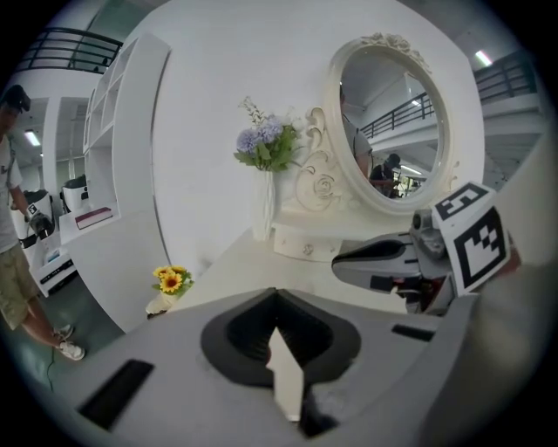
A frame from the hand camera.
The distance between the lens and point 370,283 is 0.111 metres.
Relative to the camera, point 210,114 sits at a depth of 0.424 metres.
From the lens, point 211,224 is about 0.603 metres away.
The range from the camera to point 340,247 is 0.314 metres.
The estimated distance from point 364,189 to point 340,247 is 0.195 metres.
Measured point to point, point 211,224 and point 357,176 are 0.634 metres apart.
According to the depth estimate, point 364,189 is 0.344 metres from the camera.
